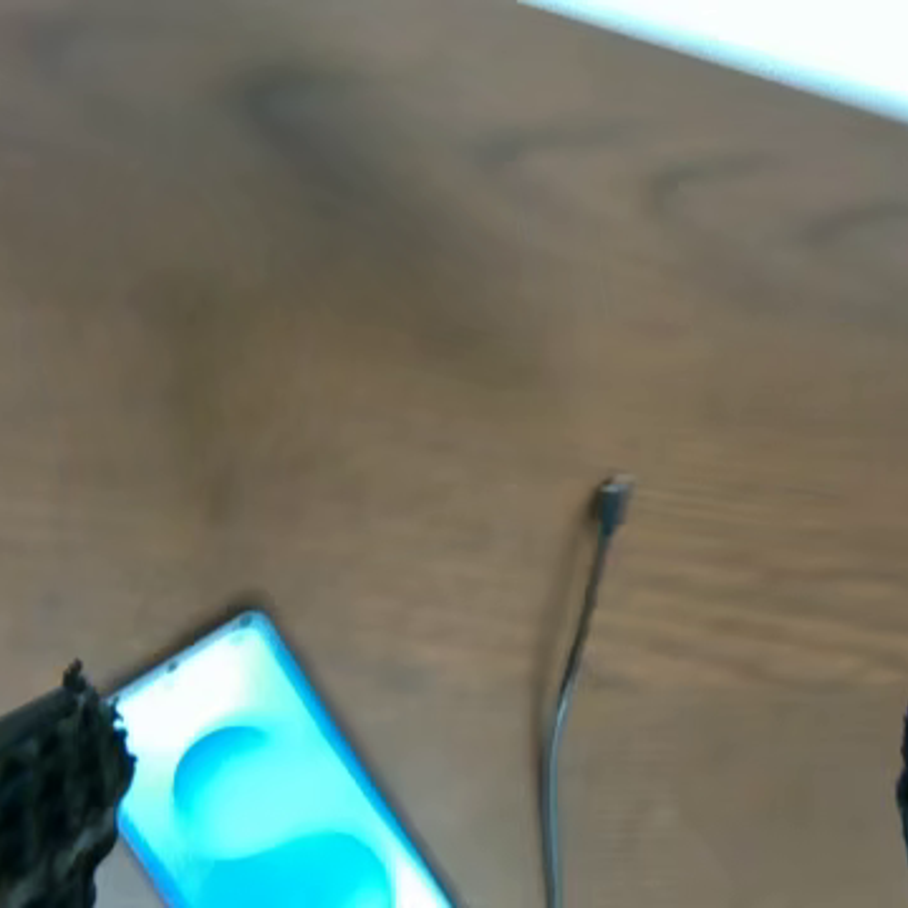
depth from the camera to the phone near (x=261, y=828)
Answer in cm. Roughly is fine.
29
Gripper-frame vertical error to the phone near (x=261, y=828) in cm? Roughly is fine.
down by 17
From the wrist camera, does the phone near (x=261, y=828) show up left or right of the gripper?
left
